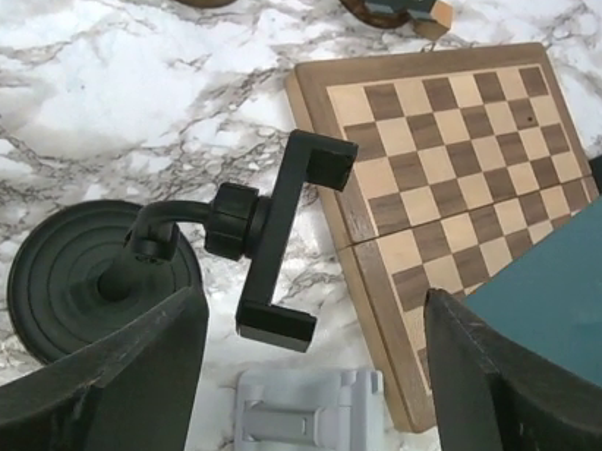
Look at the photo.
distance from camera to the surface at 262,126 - 43.7 cm
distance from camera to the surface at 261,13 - 46.1 cm
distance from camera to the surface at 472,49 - 51.8 cm
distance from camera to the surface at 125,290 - 34.5 cm
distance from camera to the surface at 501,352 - 9.7 cm
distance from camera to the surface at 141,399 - 10.1 cm
